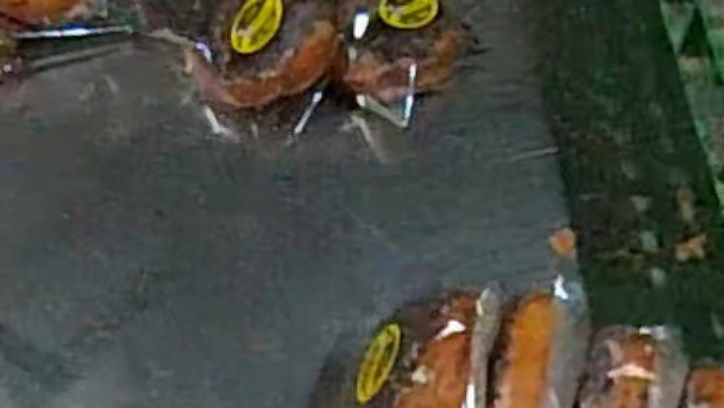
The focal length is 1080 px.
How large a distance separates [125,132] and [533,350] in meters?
0.287

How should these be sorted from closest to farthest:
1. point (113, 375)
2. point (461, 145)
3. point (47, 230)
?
point (113, 375)
point (47, 230)
point (461, 145)

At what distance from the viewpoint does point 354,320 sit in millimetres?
568

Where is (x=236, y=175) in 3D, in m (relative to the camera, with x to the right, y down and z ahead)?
(-0.072, -0.016, 0.619)

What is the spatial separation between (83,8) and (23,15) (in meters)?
0.037

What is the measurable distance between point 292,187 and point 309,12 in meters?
0.107

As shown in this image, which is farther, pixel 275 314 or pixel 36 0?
pixel 36 0

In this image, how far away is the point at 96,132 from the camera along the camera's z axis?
2.086ft

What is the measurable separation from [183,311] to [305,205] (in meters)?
0.093

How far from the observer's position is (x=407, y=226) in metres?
0.615

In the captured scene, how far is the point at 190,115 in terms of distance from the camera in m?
0.642

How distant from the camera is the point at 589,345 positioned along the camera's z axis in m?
0.480

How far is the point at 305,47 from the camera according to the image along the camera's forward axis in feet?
2.078

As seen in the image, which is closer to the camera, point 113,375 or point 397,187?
point 113,375

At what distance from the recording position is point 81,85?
0.650m

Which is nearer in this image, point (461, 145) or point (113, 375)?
point (113, 375)

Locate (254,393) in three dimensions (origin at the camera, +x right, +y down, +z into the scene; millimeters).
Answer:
(-54, 95, 544)

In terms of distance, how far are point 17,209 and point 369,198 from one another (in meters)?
0.200

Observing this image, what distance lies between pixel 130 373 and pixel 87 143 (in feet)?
0.516

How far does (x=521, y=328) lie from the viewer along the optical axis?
482 millimetres

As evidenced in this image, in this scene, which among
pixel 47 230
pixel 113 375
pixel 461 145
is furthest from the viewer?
pixel 461 145

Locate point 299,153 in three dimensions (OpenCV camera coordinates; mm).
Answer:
(-36, -29, 622)

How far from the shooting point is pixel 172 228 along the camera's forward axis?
1.976 feet
